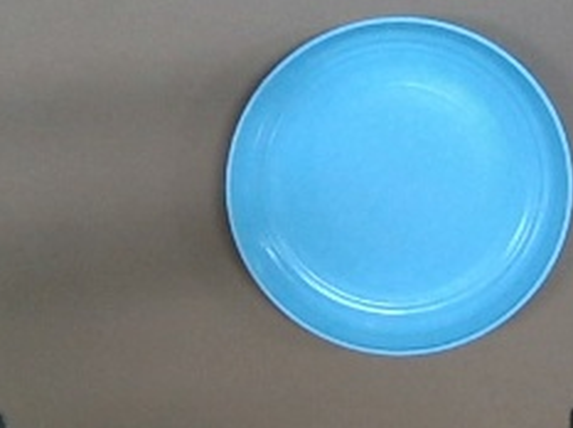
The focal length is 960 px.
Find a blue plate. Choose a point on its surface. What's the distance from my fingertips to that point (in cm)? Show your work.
Where the fingertips would meet: at (292, 424), depth: about 16.4 cm
Blue plate: at (402, 166), depth: about 56.0 cm
Ahead = object depth - fingertip depth = 56.0 - 16.4 = 39.6 cm
Right of the fingertips: about 3.9 cm
Down from the fingertips: about -0.8 cm
Total distance = sqrt(ahead^2 + right^2 + down^2) = sqrt(39.6^2 + 3.9^2 + (-0.8)^2) = 39.8 cm
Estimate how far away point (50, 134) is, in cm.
56.7
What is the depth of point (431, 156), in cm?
55.8
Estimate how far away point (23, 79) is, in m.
0.56
